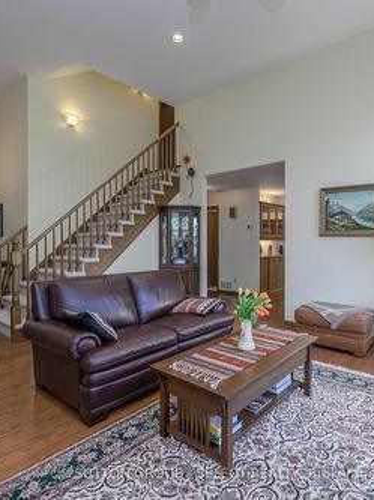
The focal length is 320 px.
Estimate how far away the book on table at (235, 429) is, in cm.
190.1
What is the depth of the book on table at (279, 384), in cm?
237.1
